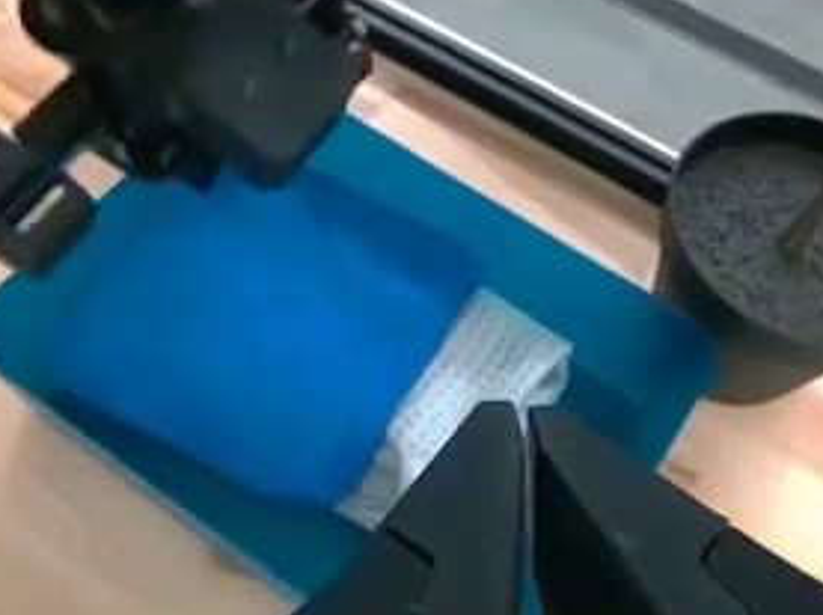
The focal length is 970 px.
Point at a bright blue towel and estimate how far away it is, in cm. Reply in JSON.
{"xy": [251, 331], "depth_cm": 41.9}
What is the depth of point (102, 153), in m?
0.351
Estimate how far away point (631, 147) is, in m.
0.530
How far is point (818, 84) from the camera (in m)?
1.826
